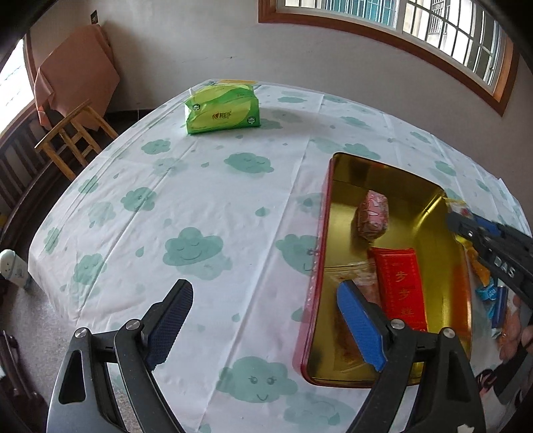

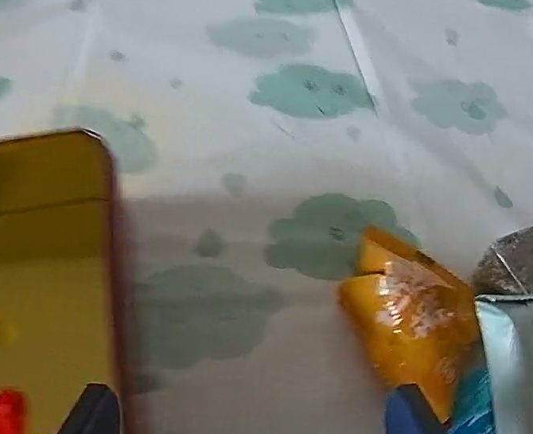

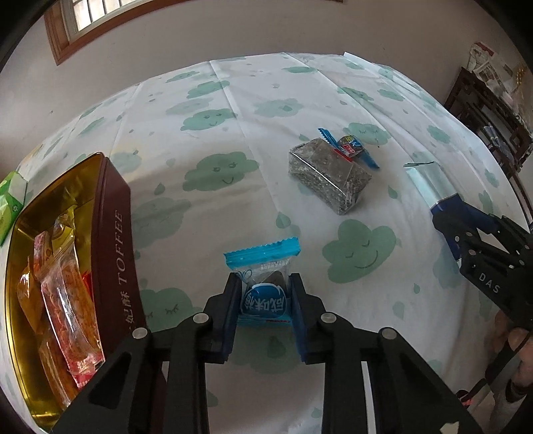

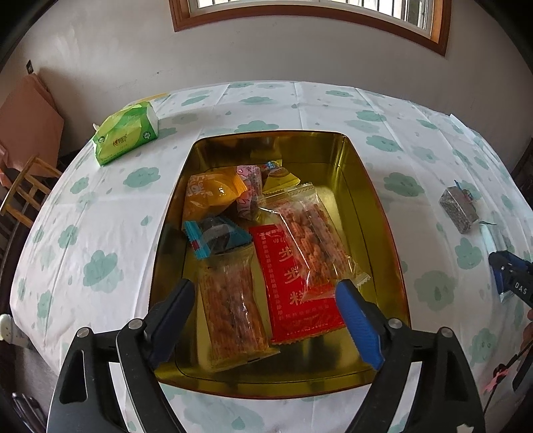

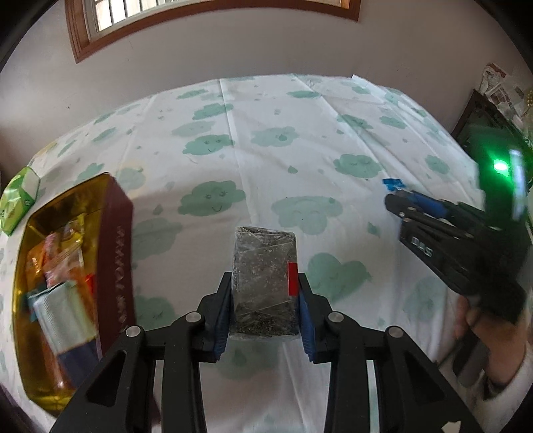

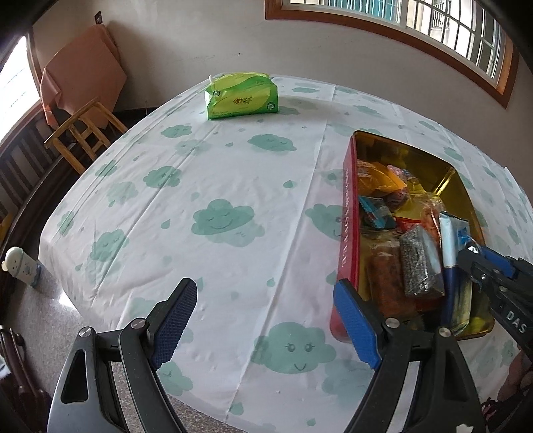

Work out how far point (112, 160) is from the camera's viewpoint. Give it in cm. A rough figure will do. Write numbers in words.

Thirty centimetres.

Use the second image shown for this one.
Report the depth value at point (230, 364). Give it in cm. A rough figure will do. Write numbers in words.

Eighteen centimetres.

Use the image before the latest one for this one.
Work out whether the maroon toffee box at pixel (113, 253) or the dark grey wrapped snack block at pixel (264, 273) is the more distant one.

The maroon toffee box.

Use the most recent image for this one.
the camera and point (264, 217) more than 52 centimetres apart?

Nope.

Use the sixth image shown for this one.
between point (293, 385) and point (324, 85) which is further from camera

Point (324, 85).

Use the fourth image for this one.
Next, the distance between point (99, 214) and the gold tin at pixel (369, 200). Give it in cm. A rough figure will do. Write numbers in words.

Thirty-four centimetres.

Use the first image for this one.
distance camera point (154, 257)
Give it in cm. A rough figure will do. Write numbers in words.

Twenty centimetres.

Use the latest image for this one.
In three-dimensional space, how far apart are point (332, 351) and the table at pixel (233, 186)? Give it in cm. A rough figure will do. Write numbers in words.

Twenty centimetres.

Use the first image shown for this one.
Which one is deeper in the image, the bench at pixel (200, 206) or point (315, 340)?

The bench at pixel (200, 206).

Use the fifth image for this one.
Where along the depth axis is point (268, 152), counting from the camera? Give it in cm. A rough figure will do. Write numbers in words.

Twenty-four centimetres.

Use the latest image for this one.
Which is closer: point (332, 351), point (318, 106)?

Point (332, 351).

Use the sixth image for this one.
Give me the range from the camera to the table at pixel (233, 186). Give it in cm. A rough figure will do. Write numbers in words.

Twenty-four centimetres.

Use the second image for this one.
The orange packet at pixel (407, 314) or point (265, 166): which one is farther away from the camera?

Point (265, 166).

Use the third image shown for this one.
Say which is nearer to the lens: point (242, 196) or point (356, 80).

Point (242, 196).

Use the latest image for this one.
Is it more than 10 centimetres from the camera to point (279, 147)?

Yep.

